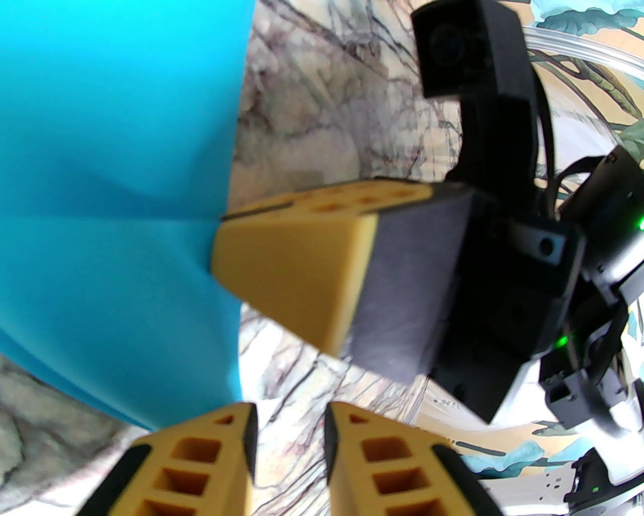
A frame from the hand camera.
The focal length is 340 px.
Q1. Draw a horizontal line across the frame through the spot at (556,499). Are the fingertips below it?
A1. No.

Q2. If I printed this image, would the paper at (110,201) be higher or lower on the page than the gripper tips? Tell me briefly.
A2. The paper at (110,201) is higher in the image.

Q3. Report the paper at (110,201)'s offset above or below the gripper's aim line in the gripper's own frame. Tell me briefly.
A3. Estimate: 6.1 centimetres up.

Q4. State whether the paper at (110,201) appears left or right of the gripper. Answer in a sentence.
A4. It's left for the paper at (110,201).

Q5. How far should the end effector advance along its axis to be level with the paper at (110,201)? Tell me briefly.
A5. Roughly 0.6 centimetres ahead of the tips.

